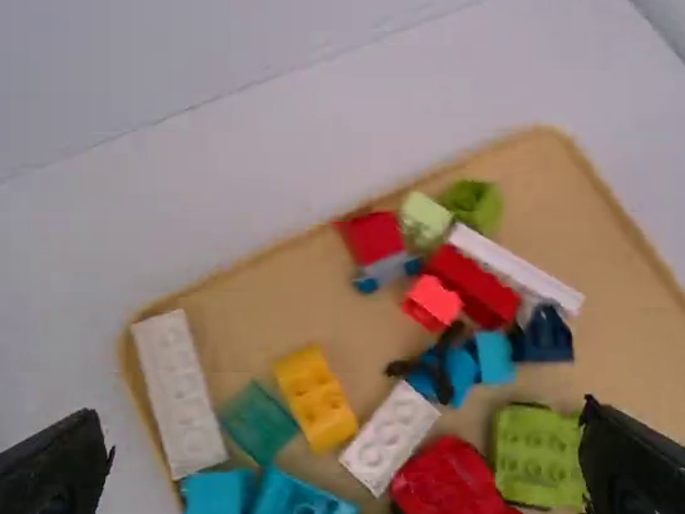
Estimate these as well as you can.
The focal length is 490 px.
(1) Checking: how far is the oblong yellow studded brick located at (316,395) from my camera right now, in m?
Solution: 0.300 meters
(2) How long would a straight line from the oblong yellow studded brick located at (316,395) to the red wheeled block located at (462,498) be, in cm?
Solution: 10.4 centimeters
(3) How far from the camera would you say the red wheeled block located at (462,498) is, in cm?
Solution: 28.5 centimeters
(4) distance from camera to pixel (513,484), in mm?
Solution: 293 millimeters
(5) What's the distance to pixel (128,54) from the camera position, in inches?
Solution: 11.9 inches
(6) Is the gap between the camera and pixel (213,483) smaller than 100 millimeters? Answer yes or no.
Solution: no
